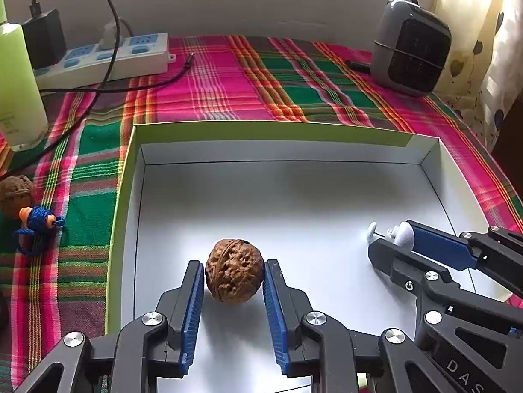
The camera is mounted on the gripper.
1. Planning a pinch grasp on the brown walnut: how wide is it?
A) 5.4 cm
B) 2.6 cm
B
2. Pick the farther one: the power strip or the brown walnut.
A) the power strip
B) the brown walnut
A
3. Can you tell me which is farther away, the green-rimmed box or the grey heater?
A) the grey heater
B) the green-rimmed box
A
